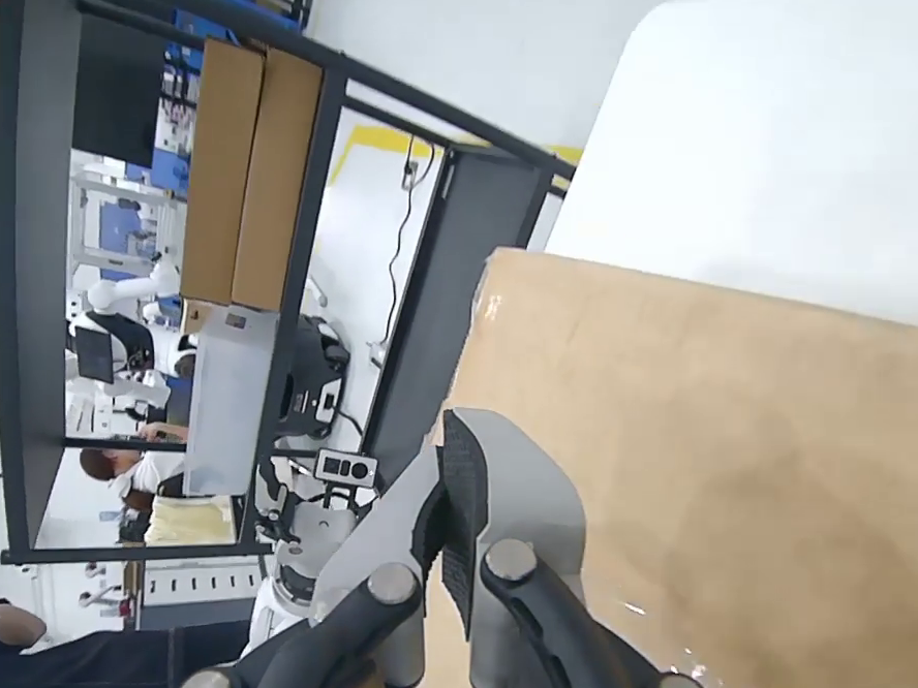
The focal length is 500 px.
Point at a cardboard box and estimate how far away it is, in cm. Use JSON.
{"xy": [231, 72], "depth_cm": 52.2}
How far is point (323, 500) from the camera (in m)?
0.47
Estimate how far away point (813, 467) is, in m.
0.12
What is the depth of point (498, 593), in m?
0.08
